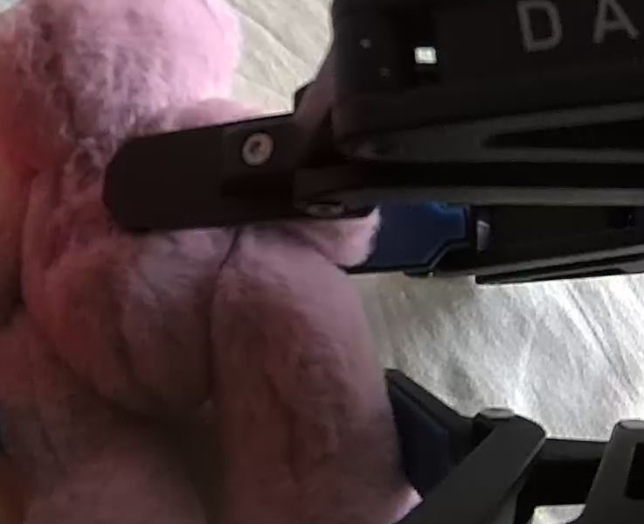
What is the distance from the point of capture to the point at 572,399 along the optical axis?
170 millimetres

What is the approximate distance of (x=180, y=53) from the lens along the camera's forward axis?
0.127 m

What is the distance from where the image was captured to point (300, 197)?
0.094m

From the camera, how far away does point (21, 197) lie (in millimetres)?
125

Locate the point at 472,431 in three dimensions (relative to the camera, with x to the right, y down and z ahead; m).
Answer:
(0.026, 0.029, 0.107)

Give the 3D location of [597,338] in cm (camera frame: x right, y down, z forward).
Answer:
(8.1, 2.3, 17.8)

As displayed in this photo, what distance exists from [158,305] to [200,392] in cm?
1.8

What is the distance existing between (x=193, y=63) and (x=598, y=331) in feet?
0.441

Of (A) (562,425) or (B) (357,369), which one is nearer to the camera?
(B) (357,369)

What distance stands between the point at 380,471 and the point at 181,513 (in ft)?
0.121

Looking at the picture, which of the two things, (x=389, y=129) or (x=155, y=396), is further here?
(x=155, y=396)

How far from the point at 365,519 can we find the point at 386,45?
7.9cm

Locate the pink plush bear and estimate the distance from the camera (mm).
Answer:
(148, 253), 113 mm

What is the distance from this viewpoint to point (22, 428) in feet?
0.368

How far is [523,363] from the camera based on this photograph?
0.561 ft

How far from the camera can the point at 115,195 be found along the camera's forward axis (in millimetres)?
110

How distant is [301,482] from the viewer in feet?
0.354

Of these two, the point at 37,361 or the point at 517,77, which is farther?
the point at 37,361
